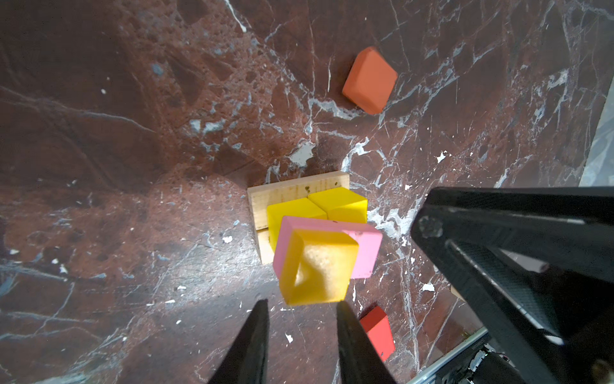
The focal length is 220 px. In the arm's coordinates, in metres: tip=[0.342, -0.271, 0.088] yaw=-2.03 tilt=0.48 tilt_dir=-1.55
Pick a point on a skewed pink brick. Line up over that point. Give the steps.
Skewed pink brick: at (367, 236)
Where the gripper would land: (299, 308)
Error right in the picture ≈ 0.049 m
Error up in the picture ≈ 0.019 m
Picture right, in the arm's axes = (cos(yaw), sin(yaw)) = (cos(-2.03), sin(-2.03)) = (-0.443, -0.896)
Picture up, in the arm's axes = (-sin(yaw), cos(yaw)) = (0.896, -0.443)
Move = error right × picture right + error up × picture up = 0.049 × (-0.443, -0.896) + 0.019 × (0.896, -0.443) = (-0.005, -0.052) m
Goal = tip + move = (0.342, -0.271) + (-0.005, -0.052) = (0.337, -0.323) m
Distance to move = √((-0.005)² + (-0.052)²) = 0.052 m
Already lined up (within 0.02 m)? 0.052 ≥ 0.02, so no
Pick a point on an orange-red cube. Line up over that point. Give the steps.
Orange-red cube: at (376, 324)
Where the gripper would land: (299, 308)
Error right in the picture ≈ 0.114 m
Error up in the picture ≈ -0.110 m
Picture right, in the arm's axes = (cos(yaw), sin(yaw)) = (cos(-2.03), sin(-2.03)) = (-0.443, -0.896)
Picture up, in the arm's axes = (-sin(yaw), cos(yaw)) = (0.896, -0.443)
Move = error right × picture right + error up × picture up = 0.114 × (-0.443, -0.896) + (-0.110) × (0.896, -0.443) = (-0.149, -0.053) m
Goal = tip + move = (0.342, -0.271) + (-0.149, -0.053) = (0.193, -0.324) m
Distance to move = √((-0.149)² + (-0.053)²) = 0.158 m
Already lined up (within 0.02 m)? 0.158 ≥ 0.02, so no
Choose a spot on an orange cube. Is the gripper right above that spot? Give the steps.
Orange cube: at (372, 79)
Where the gripper would land: (299, 308)
Error right in the picture ≈ 0.080 m
Error up in the picture ≈ 0.107 m
Picture right, in the arm's axes = (cos(yaw), sin(yaw)) = (cos(-2.03), sin(-2.03)) = (-0.443, -0.896)
Picture up, in the arm's axes = (-sin(yaw), cos(yaw)) = (0.896, -0.443)
Move = error right × picture right + error up × picture up = 0.080 × (-0.443, -0.896) + 0.107 × (0.896, -0.443) = (0.060, -0.119) m
Goal = tip + move = (0.342, -0.271) + (0.060, -0.119) = (0.402, -0.390) m
Distance to move = √(0.060² + (-0.119)²) = 0.133 m
Lined up (within 0.02 m)? 0.133 ≥ 0.02, so no
